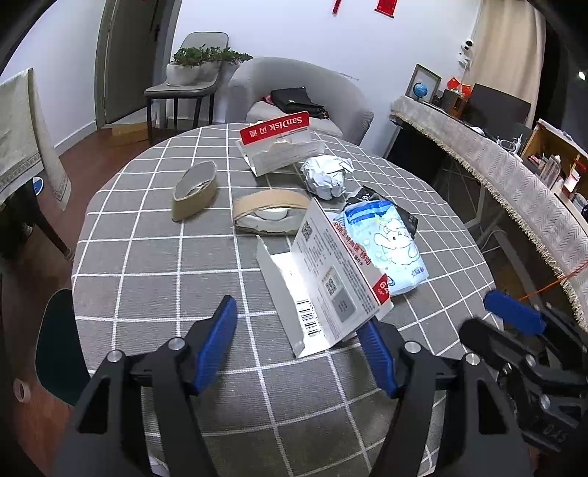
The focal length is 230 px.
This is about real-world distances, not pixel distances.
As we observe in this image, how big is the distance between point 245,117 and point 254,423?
3.623ft

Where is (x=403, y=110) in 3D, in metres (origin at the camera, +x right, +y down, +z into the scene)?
(0.780, -0.927, 1.235)

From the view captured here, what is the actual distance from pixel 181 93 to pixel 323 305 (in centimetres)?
133.3

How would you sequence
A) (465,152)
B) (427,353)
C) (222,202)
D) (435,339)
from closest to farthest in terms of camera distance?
(427,353), (435,339), (222,202), (465,152)

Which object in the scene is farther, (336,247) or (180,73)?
(180,73)

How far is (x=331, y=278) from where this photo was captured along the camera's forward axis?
0.11 metres

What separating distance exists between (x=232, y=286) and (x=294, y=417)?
0.280 feet

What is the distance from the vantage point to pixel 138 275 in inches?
4.70

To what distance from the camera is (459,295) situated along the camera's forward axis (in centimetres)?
17.8

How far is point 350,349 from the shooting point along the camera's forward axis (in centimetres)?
12.3

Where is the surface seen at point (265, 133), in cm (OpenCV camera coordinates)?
(-2.7, -11.1, 21.0)

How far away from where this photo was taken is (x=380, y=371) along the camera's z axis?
7.0 cm

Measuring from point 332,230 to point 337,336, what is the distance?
0.186ft

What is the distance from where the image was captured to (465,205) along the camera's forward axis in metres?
1.13

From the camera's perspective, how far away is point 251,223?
6.30 inches

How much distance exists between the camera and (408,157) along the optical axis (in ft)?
4.43

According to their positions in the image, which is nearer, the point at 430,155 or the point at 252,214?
the point at 252,214

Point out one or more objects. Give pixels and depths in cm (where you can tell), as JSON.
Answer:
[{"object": "crumpled foil ball", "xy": [325, 176], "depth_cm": 20.7}, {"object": "dark teal bin", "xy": [59, 345]}, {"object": "white opened card package", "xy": [323, 290], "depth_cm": 12.0}, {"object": "blue tissue pack", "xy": [386, 246], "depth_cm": 16.1}, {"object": "long side counter", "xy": [496, 161]}, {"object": "SanDisk card package", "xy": [279, 147], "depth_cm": 19.2}]
